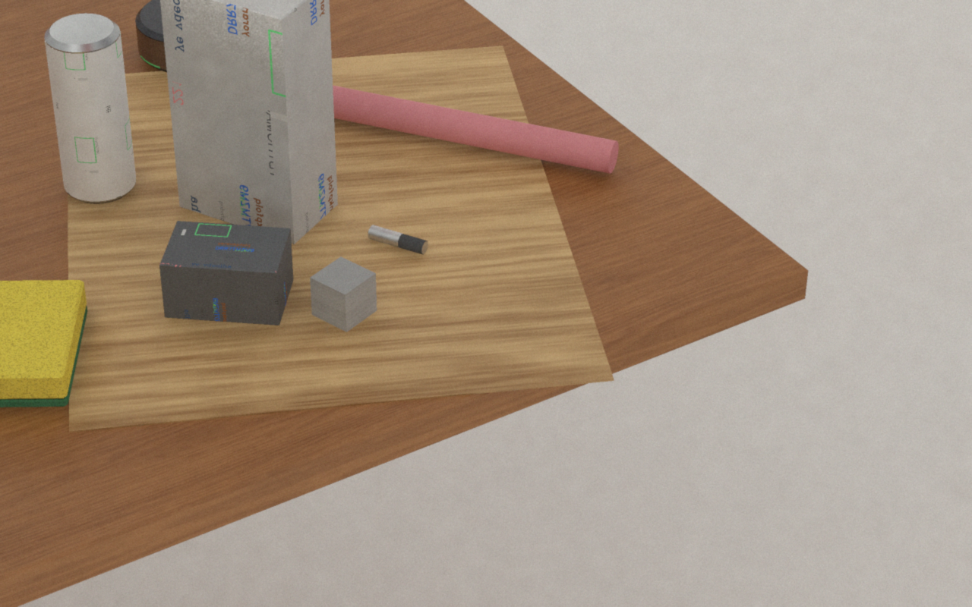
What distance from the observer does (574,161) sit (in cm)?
161.6

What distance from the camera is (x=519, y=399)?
56.42 inches

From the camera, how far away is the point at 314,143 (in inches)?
60.04

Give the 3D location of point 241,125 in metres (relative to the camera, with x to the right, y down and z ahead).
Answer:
(-0.171, -0.125, 1.506)

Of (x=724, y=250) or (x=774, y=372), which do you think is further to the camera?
(x=774, y=372)

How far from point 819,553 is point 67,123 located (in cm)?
134.6

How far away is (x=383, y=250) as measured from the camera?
1539 mm

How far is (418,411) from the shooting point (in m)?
1.394

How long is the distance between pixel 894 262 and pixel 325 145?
171.1cm

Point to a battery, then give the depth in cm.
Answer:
[398, 239], 153.5 cm

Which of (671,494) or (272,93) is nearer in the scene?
(272,93)

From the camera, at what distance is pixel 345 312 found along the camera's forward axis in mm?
1451

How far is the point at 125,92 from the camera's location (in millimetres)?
1553

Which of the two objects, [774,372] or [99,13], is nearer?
[99,13]

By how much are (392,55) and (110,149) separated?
0.982 feet

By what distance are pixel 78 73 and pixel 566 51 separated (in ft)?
6.981

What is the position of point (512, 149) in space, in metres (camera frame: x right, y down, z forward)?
(0.020, -0.117, 1.630)

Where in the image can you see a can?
(90,108)

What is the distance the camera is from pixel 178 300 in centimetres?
146.1
